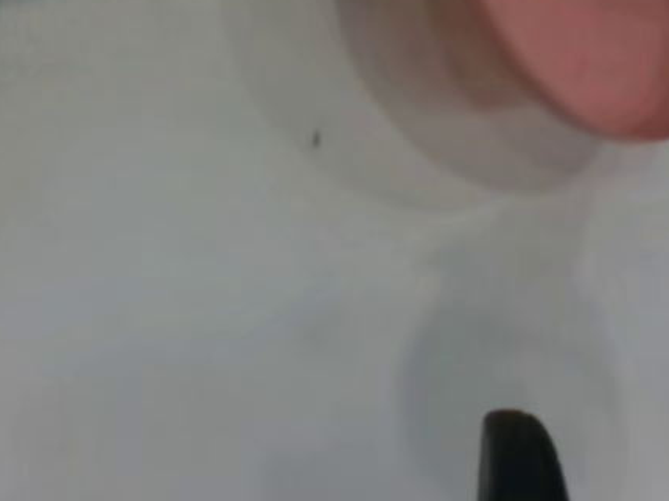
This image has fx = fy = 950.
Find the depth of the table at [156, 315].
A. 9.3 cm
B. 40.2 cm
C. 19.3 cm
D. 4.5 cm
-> B
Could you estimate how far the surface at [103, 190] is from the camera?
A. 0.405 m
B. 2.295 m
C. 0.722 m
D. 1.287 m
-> A
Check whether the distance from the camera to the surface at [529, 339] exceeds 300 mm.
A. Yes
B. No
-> A
